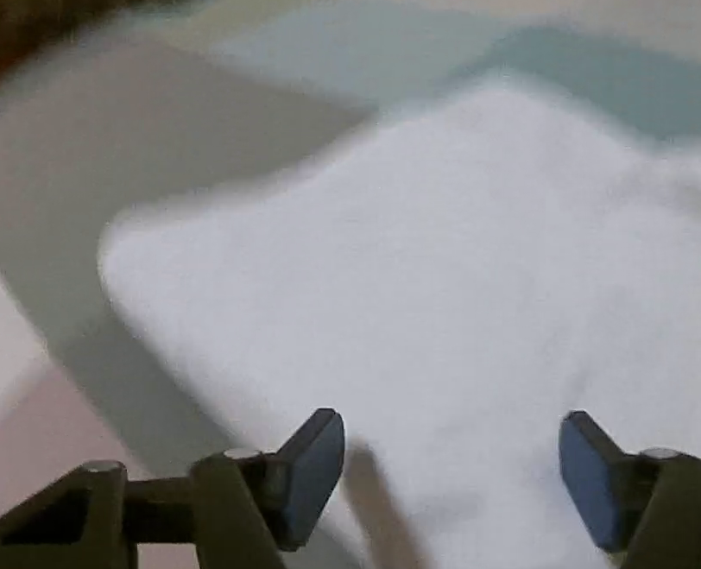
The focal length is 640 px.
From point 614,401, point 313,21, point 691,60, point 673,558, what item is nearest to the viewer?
point 673,558

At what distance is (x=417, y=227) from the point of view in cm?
26.8

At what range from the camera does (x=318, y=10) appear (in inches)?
22.07

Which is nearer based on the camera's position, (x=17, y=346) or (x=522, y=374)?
(x=522, y=374)

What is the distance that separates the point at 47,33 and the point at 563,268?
65.4 centimetres

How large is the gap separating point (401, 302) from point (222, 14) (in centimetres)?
48.7

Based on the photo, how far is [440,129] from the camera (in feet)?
1.017

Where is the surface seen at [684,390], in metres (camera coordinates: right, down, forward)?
(0.106, 0.035, 0.185)

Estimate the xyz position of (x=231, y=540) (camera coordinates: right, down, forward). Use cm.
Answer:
(-1.6, 3.3, 7.8)

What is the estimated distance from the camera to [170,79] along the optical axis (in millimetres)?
502

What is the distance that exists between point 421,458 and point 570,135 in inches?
6.87

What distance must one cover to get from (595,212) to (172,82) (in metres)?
0.372

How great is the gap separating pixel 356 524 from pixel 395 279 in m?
0.101

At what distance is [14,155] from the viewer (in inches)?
18.16

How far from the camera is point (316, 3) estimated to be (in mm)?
582

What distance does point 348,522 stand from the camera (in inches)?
7.38

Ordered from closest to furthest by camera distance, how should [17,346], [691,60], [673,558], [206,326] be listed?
[673,558] < [206,326] < [17,346] < [691,60]

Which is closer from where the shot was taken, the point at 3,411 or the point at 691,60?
the point at 3,411

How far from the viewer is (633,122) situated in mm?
340

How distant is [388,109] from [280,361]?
0.219 metres

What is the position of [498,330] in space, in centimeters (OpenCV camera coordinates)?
(5.3, 1.6, 22.5)

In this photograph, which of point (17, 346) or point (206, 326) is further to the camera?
point (17, 346)

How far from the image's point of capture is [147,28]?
0.620m
